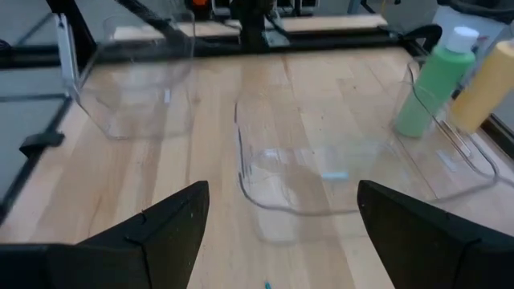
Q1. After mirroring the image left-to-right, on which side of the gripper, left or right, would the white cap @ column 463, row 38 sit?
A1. left

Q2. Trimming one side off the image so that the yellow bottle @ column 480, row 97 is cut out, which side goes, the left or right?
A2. right

